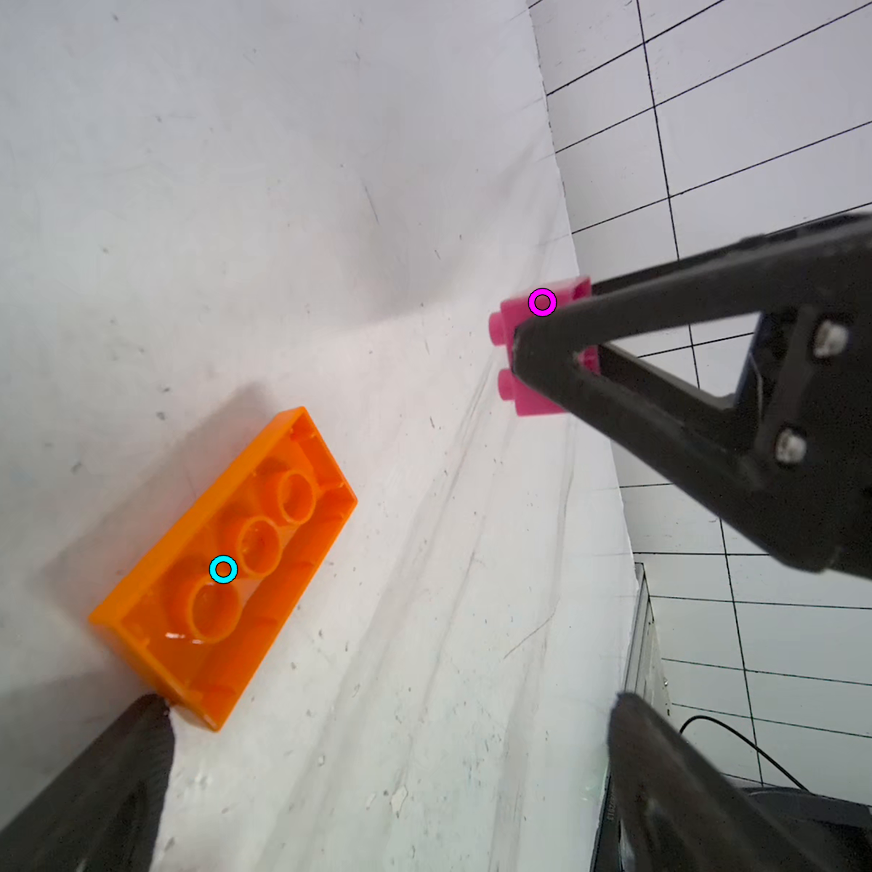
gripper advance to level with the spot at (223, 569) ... 2.0cm
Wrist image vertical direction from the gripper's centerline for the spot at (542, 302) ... up
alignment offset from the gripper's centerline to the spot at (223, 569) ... left 3.4cm and up 1.7cm
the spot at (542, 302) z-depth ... 13.8cm
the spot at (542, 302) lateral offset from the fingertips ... right 4.4cm
